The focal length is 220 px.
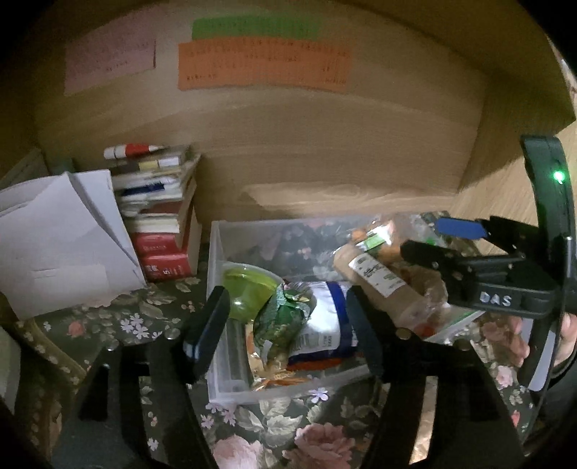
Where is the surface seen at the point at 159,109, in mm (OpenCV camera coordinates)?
(-153, -147, 200)

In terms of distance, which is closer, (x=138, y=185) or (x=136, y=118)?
(x=138, y=185)

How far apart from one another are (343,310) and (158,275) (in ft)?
0.663

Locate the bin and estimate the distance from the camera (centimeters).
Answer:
(216, 253), 17.8 centimeters

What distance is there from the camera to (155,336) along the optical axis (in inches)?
6.36

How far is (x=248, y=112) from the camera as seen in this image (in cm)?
23.3

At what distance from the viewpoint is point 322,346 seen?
0.145 m

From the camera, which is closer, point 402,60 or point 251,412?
point 251,412

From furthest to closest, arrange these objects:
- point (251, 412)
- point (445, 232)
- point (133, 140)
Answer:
point (133, 140)
point (445, 232)
point (251, 412)

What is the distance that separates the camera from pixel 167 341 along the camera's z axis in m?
0.069

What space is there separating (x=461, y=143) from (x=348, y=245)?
335mm

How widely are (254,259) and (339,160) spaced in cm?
18.1

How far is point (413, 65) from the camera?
0.211 m

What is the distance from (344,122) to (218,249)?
0.224m

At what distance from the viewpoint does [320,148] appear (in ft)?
0.924

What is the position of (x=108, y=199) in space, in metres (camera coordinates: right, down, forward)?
(-0.151, -0.028, 0.140)

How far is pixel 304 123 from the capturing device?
10.08 inches

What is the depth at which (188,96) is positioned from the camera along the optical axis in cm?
20.1
